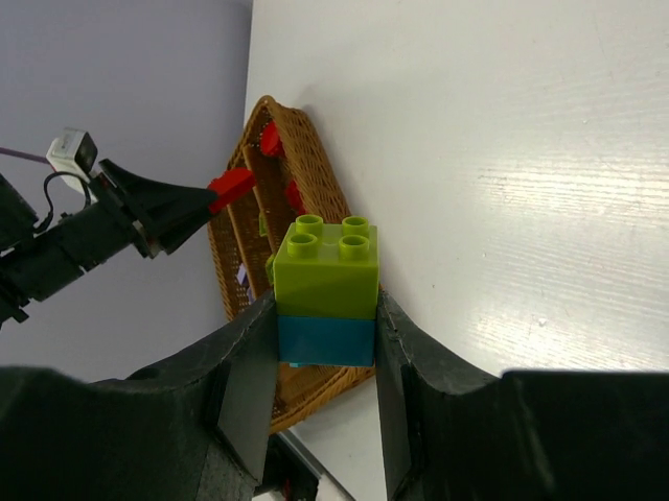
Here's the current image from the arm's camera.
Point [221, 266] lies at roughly 68.5 cm from the camera.
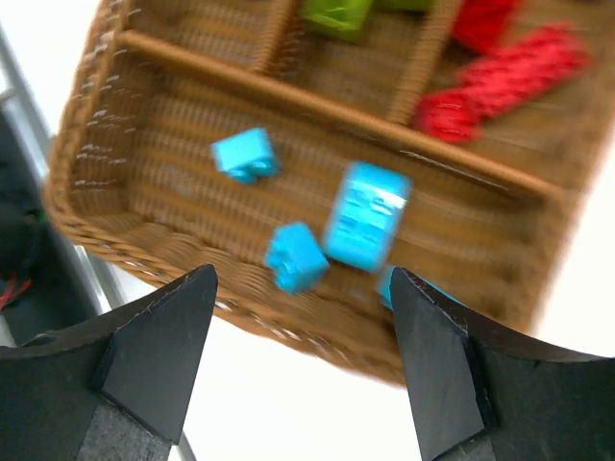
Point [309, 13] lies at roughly 23.2 cm from the camera.
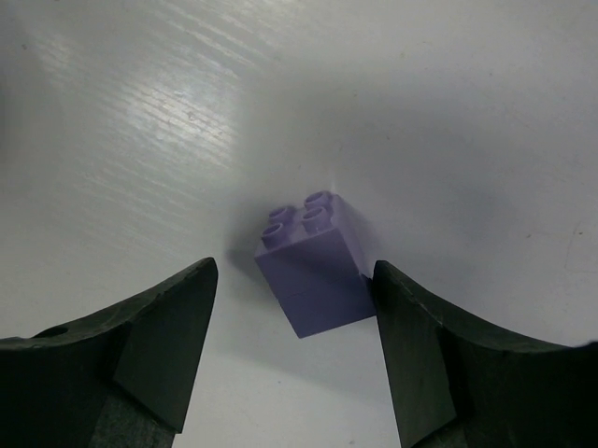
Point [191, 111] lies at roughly 13.6 cm from the camera.
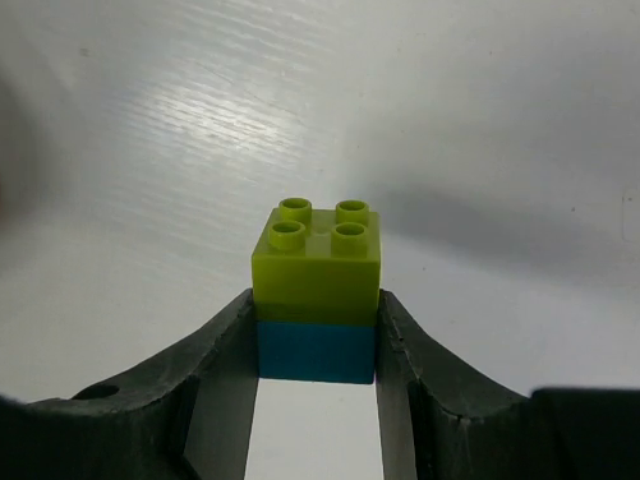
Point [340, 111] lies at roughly 18.7 cm from the camera.
